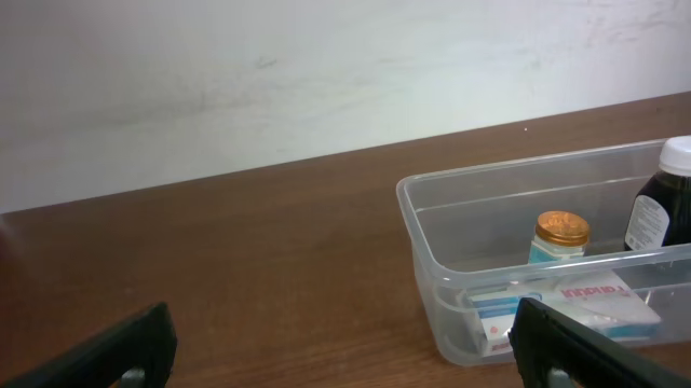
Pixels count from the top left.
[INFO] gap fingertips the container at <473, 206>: 26.0 centimetres
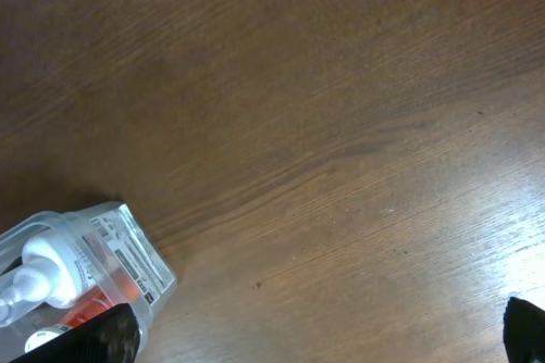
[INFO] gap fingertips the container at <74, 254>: 24.3 centimetres
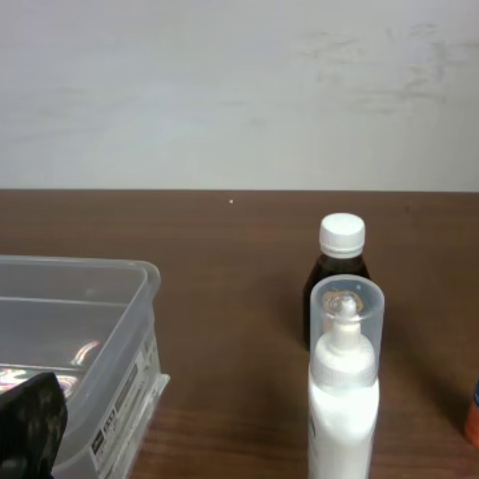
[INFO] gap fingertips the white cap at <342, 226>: 20.5 centimetres
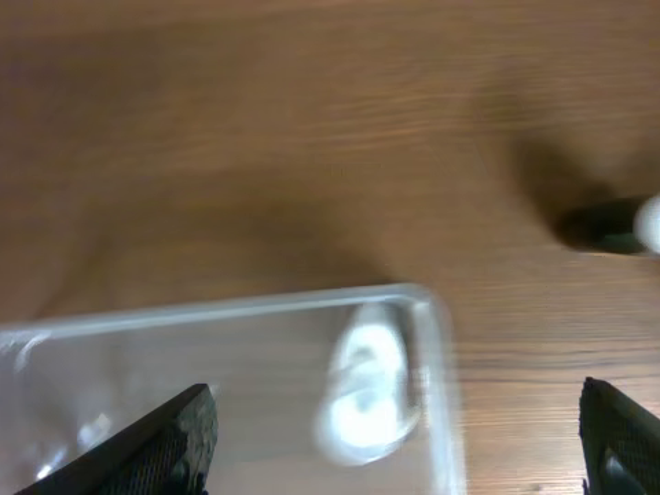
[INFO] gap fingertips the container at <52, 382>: 33.6 centimetres
